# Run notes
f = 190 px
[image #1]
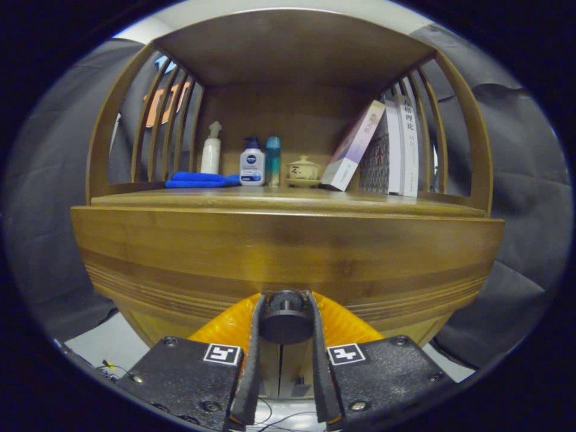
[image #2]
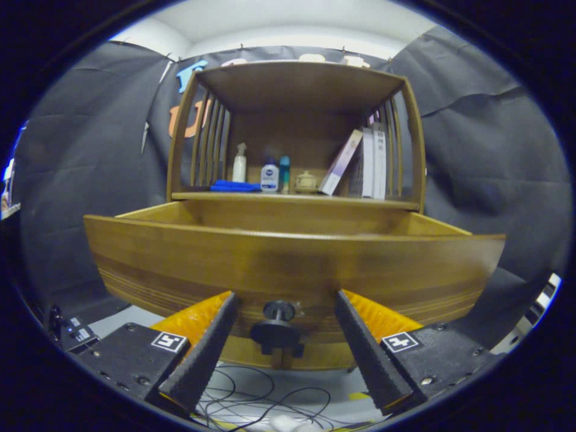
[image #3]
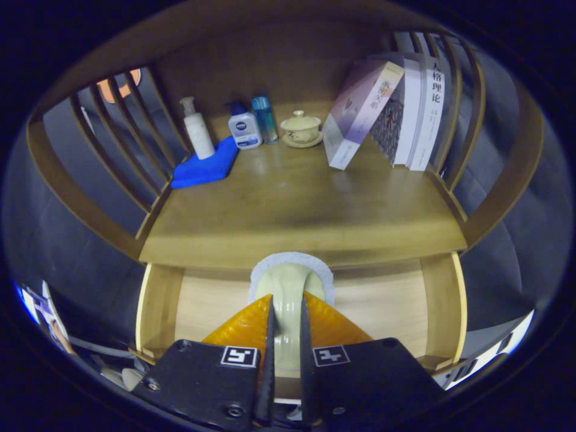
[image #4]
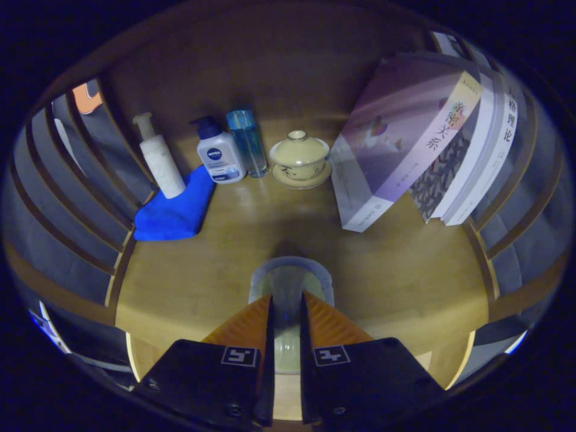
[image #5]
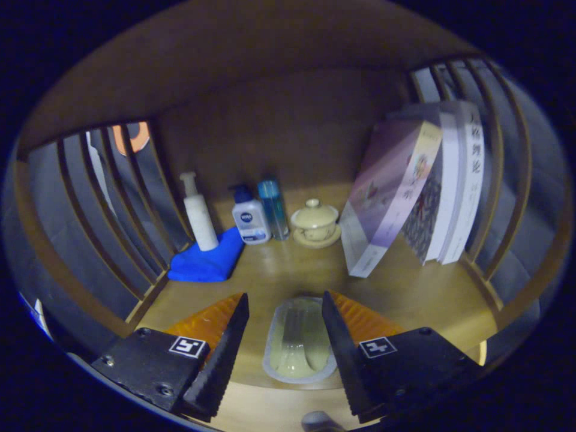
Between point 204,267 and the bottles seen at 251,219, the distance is 0.13 metres.
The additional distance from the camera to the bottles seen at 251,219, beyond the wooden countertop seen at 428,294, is 0.17 metres.
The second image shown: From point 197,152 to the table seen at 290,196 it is 0.30 metres.
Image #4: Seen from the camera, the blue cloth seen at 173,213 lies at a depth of 0.25 metres.
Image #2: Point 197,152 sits 0.45 metres from the camera.
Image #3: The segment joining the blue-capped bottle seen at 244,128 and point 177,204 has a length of 0.23 metres.
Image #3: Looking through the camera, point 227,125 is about 0.39 metres away.
